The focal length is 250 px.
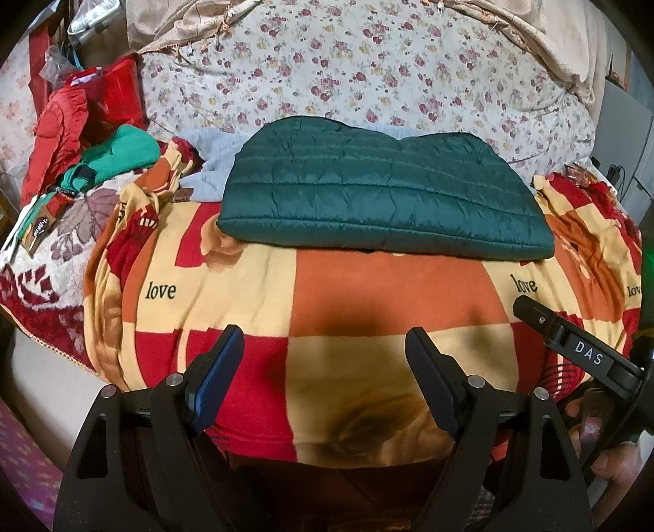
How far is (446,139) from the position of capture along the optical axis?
37.6 centimetres

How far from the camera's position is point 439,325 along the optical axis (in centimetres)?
24.0

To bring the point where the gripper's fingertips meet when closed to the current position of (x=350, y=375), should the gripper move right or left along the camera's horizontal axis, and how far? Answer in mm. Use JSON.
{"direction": "right", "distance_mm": 24}

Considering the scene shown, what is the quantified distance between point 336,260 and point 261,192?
0.113 meters

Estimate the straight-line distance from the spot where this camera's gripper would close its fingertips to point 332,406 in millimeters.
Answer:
118

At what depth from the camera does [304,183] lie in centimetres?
26.0

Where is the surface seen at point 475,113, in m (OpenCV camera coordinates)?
(0.387, -0.393, 0.467)

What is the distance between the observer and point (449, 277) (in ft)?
0.906

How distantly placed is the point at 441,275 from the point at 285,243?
0.187m

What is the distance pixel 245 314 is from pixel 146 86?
749 mm

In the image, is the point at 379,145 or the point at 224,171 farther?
the point at 224,171

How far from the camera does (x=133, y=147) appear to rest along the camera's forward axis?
383mm

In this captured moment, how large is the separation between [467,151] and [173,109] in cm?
69.9

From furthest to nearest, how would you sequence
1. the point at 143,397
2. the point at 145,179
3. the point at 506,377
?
the point at 145,179 > the point at 506,377 > the point at 143,397

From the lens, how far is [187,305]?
24.5 cm

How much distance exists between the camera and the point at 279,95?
48.3 centimetres

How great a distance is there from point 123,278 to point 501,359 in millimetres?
475

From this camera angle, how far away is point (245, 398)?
0.204 metres

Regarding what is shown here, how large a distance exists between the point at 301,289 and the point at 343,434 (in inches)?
6.09

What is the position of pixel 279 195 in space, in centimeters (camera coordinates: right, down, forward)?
(-4.7, -7.6, 25.5)

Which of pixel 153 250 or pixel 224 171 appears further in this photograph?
pixel 224 171

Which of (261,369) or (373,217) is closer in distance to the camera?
(261,369)

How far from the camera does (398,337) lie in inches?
9.22

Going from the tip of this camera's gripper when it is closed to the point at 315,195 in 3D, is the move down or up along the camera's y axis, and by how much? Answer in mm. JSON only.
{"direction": "up", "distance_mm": 110}

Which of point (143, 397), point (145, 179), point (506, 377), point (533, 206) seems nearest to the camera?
point (143, 397)

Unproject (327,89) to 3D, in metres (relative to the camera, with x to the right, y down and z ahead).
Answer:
(0.008, -0.404, 0.467)

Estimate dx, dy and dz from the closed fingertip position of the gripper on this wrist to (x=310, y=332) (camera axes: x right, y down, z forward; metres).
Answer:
(-0.012, 0.027, 0.104)
